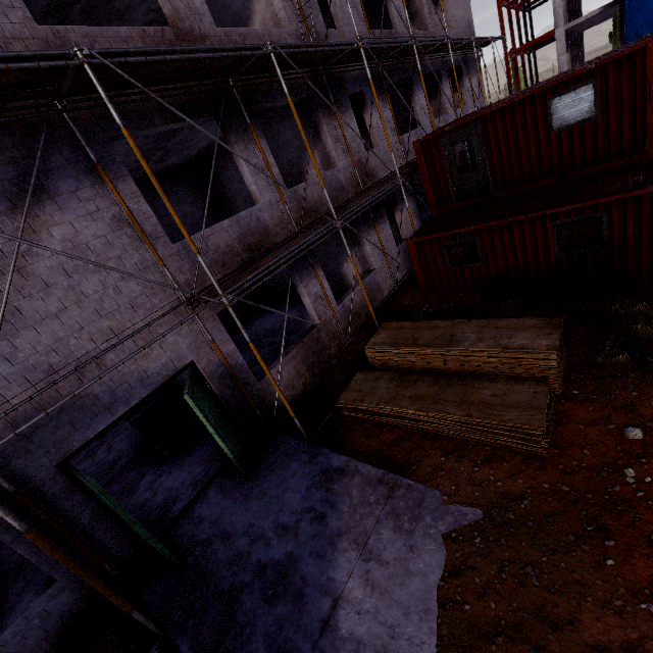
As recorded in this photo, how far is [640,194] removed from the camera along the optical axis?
7141 millimetres

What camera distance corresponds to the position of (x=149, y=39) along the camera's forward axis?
6.87 meters

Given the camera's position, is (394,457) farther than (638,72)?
No

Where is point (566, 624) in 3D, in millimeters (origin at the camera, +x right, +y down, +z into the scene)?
(2843, 3531, 3863)

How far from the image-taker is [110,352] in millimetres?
6258

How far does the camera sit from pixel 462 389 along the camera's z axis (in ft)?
22.2

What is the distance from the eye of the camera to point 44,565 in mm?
5496

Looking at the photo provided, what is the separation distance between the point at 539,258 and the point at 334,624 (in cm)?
941

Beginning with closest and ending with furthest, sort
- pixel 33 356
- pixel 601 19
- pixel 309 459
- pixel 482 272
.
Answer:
pixel 33 356
pixel 309 459
pixel 482 272
pixel 601 19

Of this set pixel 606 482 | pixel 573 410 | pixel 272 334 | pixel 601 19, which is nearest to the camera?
pixel 606 482

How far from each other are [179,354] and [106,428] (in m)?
1.89

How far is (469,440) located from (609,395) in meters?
2.73

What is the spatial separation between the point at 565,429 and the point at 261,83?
10.7 meters

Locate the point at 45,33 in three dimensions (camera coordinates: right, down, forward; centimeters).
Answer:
(-484, -505, 562)

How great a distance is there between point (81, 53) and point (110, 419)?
231 inches

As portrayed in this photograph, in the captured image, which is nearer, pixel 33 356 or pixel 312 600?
pixel 312 600

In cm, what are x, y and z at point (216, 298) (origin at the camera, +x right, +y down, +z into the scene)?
(-202, -52, 601)

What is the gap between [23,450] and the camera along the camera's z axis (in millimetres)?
5332

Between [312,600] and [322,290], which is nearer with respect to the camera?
[312,600]

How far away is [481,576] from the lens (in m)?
4.56

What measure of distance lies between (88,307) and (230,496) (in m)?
4.86

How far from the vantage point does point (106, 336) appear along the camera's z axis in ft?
20.4

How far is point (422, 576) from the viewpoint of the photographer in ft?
15.9
